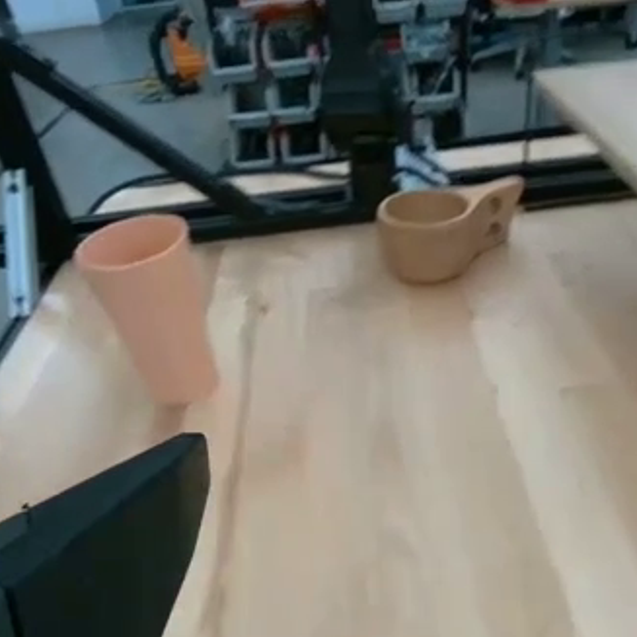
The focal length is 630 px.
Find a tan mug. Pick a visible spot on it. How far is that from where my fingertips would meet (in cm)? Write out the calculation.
Where the fingertips would meet: at (435, 458), depth ≈ 10.9 cm
Tan mug: at (443, 226), depth ≈ 55.6 cm
Ahead = object depth − fingertip depth = 55.6 − 10.9 = 44.7 cm
Right of the fingertips ≈ 5.0 cm
Down from the fingertips ≈ -12.8 cm
Straight-line distance = √(ahead² + right² + down²) = √(44.7² + 5.0² + (-12.8)²) = 46.8 cm
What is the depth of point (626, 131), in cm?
46.9
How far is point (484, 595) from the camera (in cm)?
34.4
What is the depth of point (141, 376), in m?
0.49
